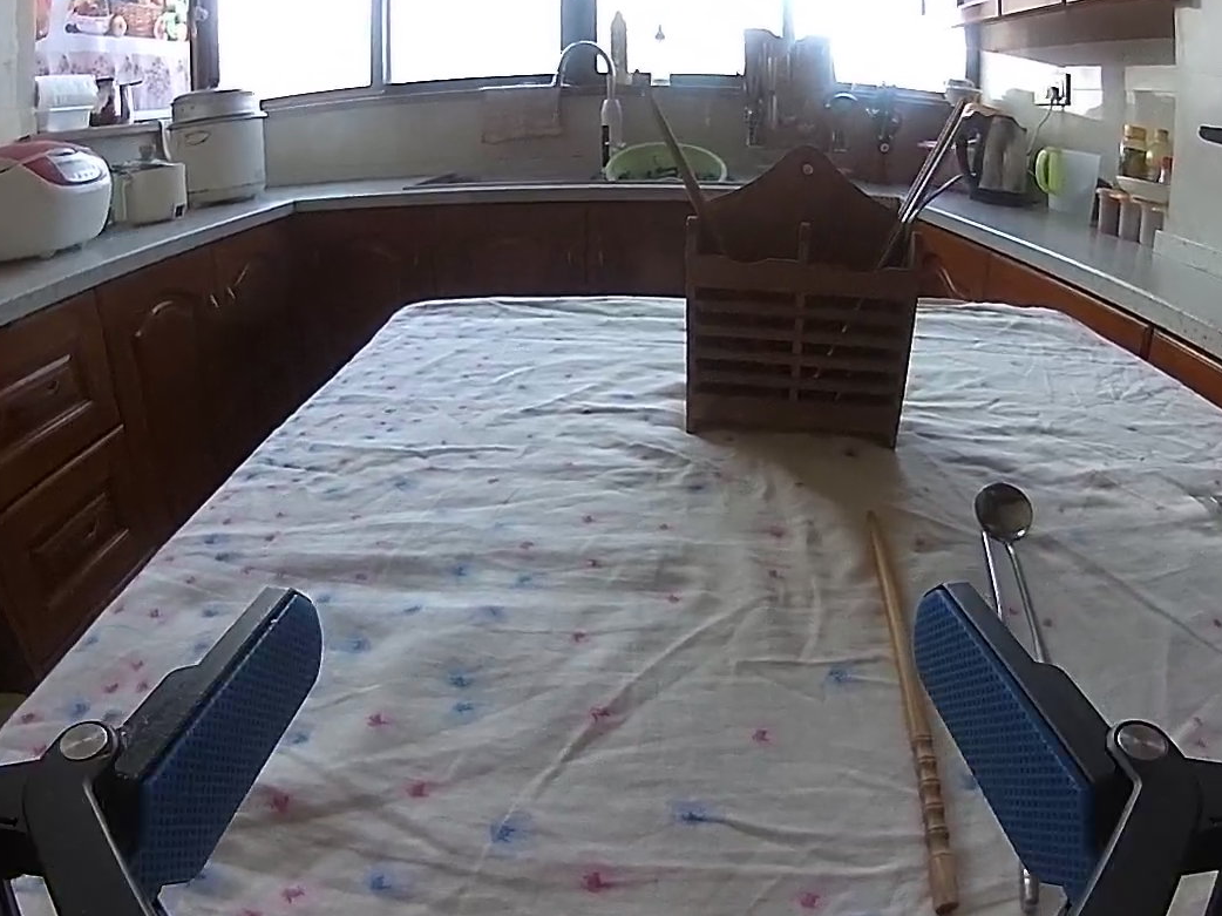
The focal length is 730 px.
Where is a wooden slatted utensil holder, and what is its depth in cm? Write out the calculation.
Pixel: (798, 334)
Opposite edges: (686, 284), (915, 302)
Size in pixels = sqrt((915 - 686)**2 + (302 - 284)**2) = 230 px
Actual size ~ 14.7 cm
Distance = focal length * actual size / size in pixels = 730 * 14.7 / 230 = 46.7 cm
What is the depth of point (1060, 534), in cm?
34.0
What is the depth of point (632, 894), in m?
0.17
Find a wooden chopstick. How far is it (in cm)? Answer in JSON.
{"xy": [941, 863], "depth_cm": 16.7}
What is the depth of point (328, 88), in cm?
222.0
